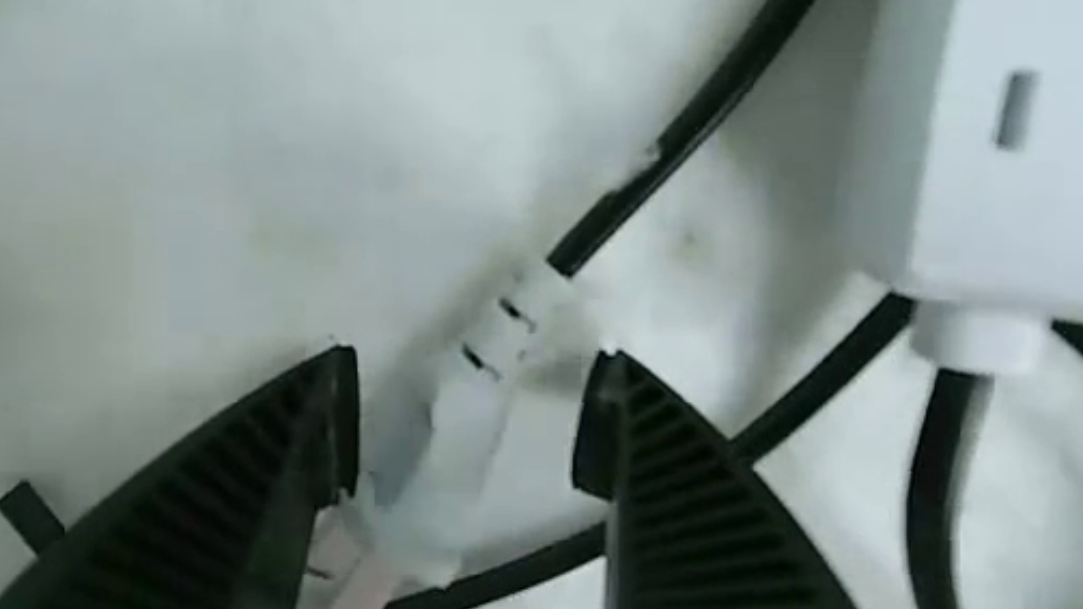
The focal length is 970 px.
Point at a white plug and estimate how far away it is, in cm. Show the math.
Pixel: (435, 425)
Edges: (364, 422), (489, 473)
Span in the image = sqrt((489 - 364)^2 + (473 - 422)^2) = 135 px
Actual span ≈ 1.9 cm
Distance from the camera = focal length * actual span / span in the image = 970 * 1.9 / 135 = 13.7 cm
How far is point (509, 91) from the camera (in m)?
0.12
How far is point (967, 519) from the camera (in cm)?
13.3
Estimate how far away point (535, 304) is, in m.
0.13
